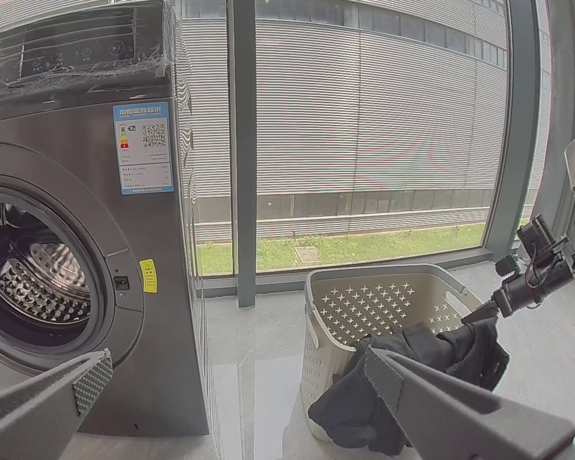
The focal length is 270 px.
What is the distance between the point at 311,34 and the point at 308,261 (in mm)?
920

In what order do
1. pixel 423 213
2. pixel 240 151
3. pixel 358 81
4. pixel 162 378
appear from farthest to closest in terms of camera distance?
1. pixel 423 213
2. pixel 358 81
3. pixel 240 151
4. pixel 162 378

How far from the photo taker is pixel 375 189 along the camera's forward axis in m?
1.182

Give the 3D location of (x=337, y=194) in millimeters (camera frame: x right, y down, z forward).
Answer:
(211, -146, 1139)

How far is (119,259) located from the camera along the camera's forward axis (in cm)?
33.3

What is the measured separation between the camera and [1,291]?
0.360m

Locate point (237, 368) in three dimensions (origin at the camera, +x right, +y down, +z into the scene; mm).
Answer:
(-138, 423, 767)

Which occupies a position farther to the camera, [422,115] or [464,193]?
[464,193]

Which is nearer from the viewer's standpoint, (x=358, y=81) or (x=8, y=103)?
(x=8, y=103)

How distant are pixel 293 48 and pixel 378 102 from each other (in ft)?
1.320

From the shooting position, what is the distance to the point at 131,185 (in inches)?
11.64

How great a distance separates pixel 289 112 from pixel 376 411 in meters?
0.919

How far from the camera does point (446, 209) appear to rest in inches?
53.39

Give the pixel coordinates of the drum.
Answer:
(27, 277)

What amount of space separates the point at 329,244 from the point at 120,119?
105.0 cm

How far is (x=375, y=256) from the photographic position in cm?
132.7

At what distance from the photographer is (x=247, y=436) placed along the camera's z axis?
1.879ft

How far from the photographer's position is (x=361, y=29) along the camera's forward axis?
35.33 inches
